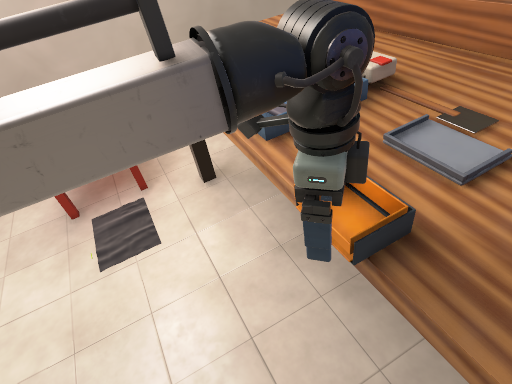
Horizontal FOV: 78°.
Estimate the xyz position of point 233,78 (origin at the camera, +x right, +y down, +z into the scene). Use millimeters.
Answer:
(-16, -79, 222)

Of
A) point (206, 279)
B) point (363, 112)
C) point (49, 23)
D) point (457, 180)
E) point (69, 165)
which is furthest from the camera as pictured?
point (206, 279)

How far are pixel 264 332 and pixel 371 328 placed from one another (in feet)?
1.214

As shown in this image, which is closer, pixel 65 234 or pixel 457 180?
pixel 457 180

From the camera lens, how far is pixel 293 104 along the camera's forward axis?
0.302 m

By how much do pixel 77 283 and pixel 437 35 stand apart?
5.611 ft

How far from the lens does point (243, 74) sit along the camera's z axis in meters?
0.224

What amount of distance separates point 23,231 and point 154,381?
1260mm

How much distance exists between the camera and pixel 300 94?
0.966ft

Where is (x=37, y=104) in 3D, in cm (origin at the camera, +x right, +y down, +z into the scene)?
(-13.7, -5.5, 19.9)

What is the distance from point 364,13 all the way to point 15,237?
2092mm

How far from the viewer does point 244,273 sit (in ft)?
4.390

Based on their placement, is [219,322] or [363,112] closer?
[363,112]

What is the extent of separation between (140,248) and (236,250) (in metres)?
0.480

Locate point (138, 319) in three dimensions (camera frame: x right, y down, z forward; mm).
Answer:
(-463, 502, 1252)

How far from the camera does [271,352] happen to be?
3.546ft

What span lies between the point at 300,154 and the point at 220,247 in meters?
1.199

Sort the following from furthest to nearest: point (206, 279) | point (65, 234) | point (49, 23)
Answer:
point (65, 234) → point (206, 279) → point (49, 23)

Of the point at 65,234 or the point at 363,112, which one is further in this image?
the point at 65,234

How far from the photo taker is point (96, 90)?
200mm

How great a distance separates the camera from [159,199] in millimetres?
1802

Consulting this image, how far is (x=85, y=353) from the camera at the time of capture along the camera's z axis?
1180mm

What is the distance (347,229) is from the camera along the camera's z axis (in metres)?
0.495
